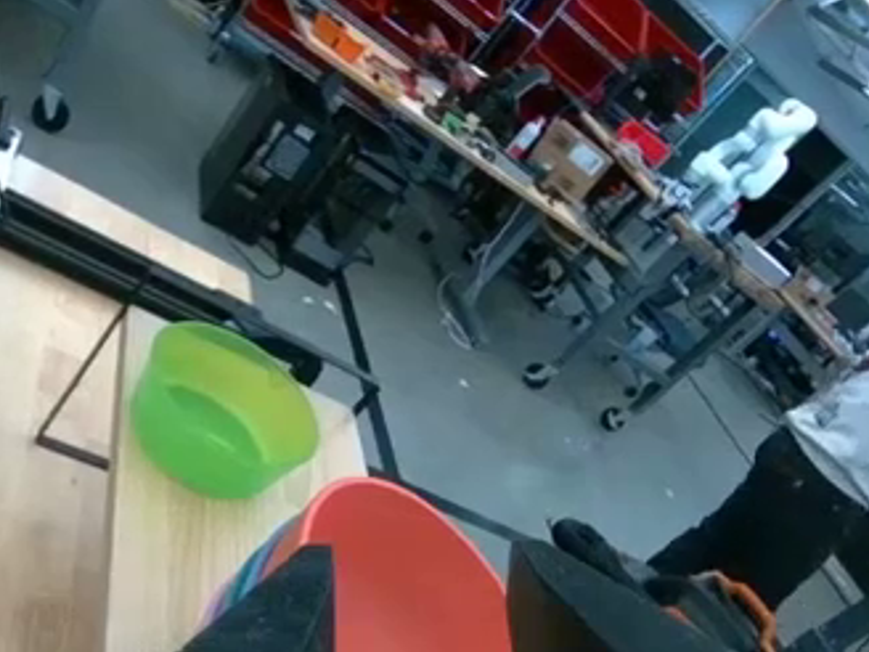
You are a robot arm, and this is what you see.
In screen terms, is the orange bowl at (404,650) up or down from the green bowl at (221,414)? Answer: down
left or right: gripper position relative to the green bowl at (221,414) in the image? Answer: right
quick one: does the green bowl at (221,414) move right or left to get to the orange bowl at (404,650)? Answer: right
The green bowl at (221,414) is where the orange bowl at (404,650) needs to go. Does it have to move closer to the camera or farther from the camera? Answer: farther
